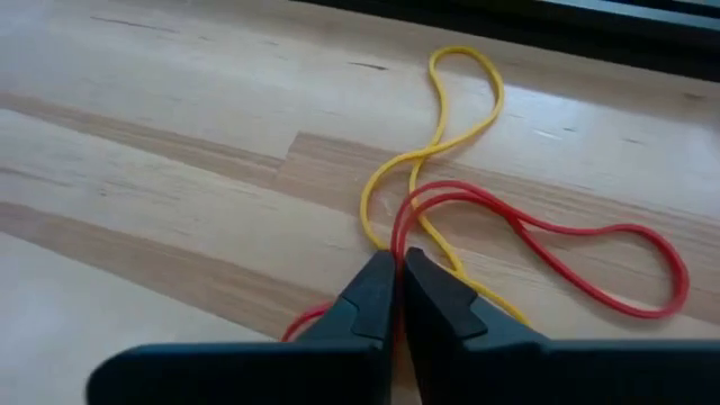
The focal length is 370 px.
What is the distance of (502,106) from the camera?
139 mm

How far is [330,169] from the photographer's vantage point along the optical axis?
13.0cm

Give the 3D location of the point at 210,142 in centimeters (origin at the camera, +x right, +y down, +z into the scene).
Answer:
(-5.9, -2.3, 13.7)

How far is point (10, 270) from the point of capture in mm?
118

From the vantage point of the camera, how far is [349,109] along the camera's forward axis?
0.142 m

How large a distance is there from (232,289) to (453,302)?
0.072 meters

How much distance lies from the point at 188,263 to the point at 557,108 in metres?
0.142

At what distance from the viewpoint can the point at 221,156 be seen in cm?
13.4

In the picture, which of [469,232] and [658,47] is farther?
[658,47]

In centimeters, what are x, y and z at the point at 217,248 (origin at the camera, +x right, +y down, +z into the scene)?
(-4.8, 1.5, 11.8)

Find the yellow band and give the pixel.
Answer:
[433,241]

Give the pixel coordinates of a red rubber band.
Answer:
[585,253]

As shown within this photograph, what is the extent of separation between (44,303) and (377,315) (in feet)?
0.370

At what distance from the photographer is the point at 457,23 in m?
0.156

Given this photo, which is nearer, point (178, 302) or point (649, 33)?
point (178, 302)

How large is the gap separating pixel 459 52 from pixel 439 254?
0.293ft

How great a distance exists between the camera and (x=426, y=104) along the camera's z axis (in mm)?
141

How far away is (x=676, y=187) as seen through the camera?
0.121 m
